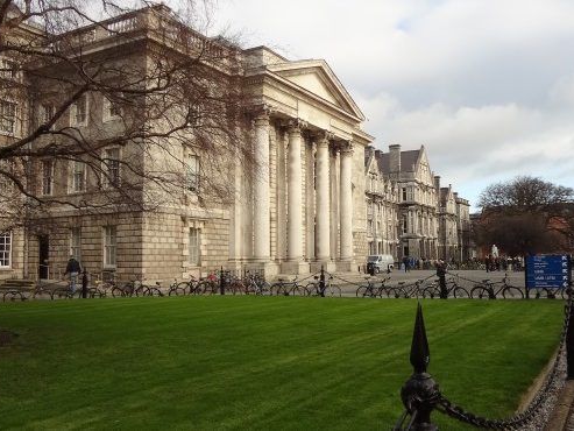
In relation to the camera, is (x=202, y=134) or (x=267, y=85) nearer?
(x=202, y=134)

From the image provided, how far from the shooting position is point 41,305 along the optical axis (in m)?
20.8

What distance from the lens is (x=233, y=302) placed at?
21376 millimetres

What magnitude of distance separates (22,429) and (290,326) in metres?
8.30

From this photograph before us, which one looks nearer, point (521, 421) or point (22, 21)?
point (521, 421)

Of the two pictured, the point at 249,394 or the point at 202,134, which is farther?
the point at 202,134

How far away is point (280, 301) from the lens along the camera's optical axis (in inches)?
868

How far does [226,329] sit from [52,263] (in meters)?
25.8

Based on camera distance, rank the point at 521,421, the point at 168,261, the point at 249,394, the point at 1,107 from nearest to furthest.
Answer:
1. the point at 521,421
2. the point at 249,394
3. the point at 1,107
4. the point at 168,261

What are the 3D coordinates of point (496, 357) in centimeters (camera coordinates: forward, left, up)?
(956, -342, -231)

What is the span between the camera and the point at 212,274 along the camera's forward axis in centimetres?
3495

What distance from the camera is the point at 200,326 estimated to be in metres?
14.1

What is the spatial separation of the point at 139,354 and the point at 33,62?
6.17 meters

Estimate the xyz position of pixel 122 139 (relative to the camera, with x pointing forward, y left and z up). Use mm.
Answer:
(11329, 3090, 1437)

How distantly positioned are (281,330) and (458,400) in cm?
687

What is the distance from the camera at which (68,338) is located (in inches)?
485

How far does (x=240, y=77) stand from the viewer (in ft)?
40.5

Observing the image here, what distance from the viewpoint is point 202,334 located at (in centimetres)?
1265

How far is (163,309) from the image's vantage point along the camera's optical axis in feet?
62.2

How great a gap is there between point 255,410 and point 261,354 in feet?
11.6

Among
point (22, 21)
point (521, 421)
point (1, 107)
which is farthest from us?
point (1, 107)

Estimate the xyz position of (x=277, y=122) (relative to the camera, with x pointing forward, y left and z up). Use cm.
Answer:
(4184, 65, 651)

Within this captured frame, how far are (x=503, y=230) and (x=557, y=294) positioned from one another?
183ft
